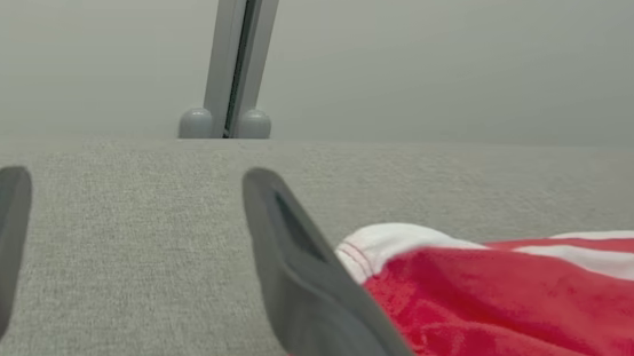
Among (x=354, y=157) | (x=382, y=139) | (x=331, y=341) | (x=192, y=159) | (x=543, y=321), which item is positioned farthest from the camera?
(x=382, y=139)

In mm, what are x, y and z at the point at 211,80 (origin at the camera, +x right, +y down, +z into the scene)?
(-116, -110, 631)

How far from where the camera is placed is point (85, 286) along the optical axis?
0.212 meters

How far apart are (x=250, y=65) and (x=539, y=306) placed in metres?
0.490

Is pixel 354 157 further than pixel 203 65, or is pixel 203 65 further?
pixel 203 65

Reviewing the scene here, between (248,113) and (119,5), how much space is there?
0.202 m

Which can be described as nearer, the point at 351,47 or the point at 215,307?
the point at 215,307

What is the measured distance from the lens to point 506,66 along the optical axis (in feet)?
2.438

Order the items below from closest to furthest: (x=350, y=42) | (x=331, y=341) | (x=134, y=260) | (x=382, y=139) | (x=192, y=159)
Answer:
1. (x=331, y=341)
2. (x=134, y=260)
3. (x=192, y=159)
4. (x=350, y=42)
5. (x=382, y=139)

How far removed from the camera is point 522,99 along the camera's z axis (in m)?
0.779

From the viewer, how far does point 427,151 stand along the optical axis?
1.323ft

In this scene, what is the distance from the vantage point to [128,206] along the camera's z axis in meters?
0.268

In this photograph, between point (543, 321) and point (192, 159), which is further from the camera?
point (192, 159)

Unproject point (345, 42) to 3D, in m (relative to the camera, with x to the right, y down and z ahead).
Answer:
(0.031, -0.152, 0.661)

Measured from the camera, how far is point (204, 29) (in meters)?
0.594

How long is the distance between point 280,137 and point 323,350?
632mm

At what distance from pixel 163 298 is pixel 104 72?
432 millimetres

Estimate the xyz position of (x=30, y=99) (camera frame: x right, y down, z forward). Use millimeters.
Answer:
(-312, -87, 568)

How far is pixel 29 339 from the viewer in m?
0.184

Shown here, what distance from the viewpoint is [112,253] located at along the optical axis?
233mm

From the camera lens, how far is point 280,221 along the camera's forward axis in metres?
0.094

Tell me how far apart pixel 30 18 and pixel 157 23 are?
0.134m

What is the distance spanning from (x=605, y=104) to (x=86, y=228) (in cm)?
74.6
